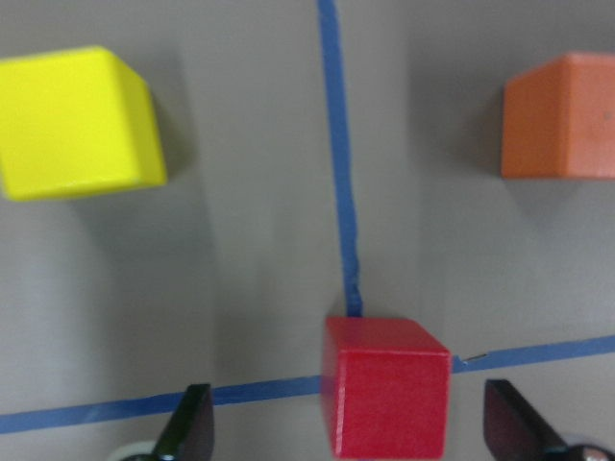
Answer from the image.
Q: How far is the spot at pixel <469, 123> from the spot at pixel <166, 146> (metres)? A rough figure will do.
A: 0.15
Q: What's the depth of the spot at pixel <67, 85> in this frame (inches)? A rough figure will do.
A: 6
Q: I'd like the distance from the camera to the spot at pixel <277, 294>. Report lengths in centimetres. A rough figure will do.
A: 23
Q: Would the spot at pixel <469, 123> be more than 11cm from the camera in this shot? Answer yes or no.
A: yes
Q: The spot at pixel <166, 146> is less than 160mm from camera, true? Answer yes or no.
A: no
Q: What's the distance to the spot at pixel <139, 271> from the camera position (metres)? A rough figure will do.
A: 0.22
